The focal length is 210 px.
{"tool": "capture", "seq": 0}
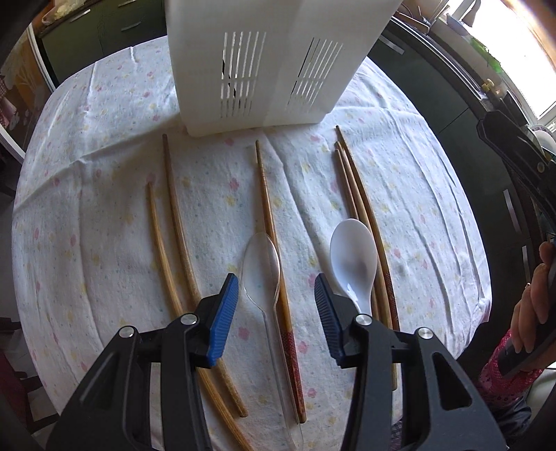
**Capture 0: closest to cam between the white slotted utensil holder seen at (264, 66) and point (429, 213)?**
white slotted utensil holder seen at (264, 66)

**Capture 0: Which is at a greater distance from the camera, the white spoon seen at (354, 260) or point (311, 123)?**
point (311, 123)

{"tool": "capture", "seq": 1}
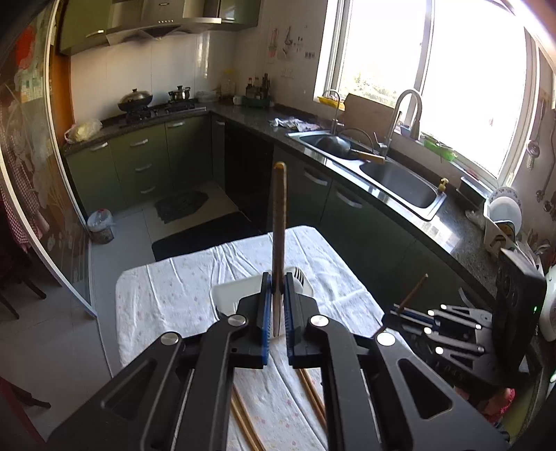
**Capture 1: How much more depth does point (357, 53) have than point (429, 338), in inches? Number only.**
35.7

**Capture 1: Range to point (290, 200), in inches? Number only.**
44.2

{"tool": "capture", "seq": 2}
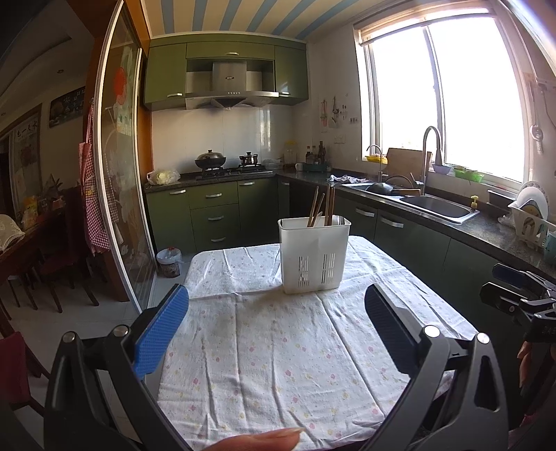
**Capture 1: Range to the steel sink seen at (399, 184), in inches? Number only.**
38.3

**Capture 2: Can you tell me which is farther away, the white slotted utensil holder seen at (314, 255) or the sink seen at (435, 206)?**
sink

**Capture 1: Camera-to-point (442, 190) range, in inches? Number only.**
31.4

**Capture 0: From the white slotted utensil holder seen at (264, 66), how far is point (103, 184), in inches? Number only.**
6.0

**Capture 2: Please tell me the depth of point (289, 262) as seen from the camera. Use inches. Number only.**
16.9

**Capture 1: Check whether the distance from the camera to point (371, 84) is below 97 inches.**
yep

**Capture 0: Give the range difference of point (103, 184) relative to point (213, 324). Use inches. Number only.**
2.2

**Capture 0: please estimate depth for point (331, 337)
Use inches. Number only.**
3.1

